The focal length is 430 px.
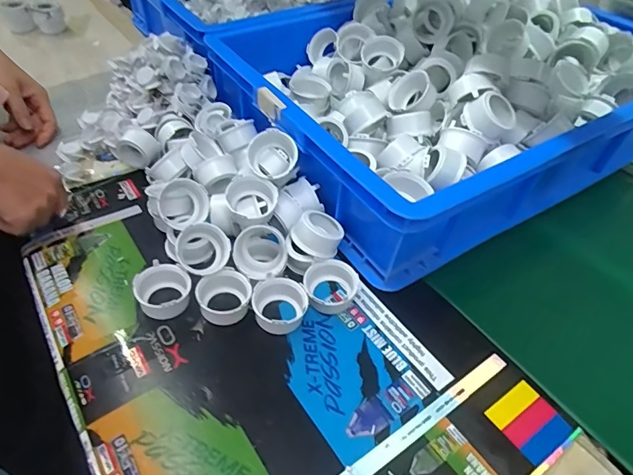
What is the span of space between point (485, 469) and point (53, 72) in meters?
0.844

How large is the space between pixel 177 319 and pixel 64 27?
0.768 m

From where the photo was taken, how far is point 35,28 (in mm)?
852

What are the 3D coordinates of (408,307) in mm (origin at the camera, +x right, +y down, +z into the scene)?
(93, 71, 452)

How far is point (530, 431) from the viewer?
0.376 meters

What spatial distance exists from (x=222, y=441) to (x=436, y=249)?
0.940ft

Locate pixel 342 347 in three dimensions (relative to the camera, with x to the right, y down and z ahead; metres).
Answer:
(0.025, 0.106, 0.421)

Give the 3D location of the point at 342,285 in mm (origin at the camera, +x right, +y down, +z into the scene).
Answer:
(27, 51, 466)

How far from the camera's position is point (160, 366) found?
0.382 m

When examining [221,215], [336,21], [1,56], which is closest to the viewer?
[221,215]

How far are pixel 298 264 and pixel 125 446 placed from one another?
22.9cm

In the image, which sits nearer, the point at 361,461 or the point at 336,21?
the point at 361,461

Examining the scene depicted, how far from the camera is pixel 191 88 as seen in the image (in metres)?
0.592

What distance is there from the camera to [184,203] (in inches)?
18.73

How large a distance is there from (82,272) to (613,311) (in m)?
0.676

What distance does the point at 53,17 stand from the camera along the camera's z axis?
816mm

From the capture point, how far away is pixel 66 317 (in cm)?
40.4

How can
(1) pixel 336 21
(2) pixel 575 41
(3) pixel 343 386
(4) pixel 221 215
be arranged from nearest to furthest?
(3) pixel 343 386 → (4) pixel 221 215 → (2) pixel 575 41 → (1) pixel 336 21

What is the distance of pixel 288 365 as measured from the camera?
0.400 meters

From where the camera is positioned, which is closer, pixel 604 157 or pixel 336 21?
pixel 604 157

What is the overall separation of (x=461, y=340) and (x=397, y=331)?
0.194 ft

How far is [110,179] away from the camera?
554 millimetres
